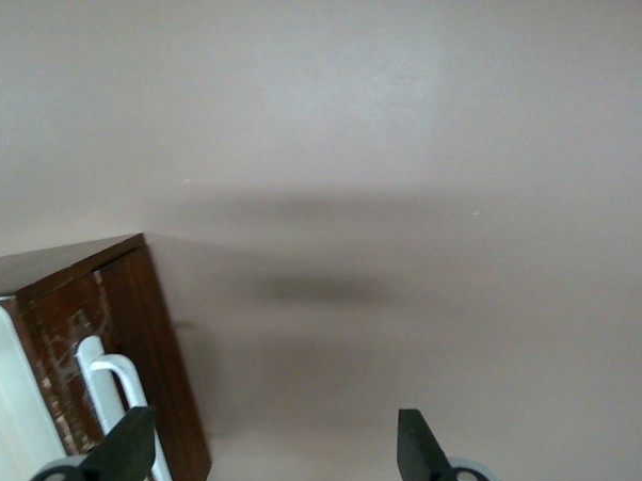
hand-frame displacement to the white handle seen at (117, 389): left 16.5 cm, down 10.8 cm, forward 21.7 cm
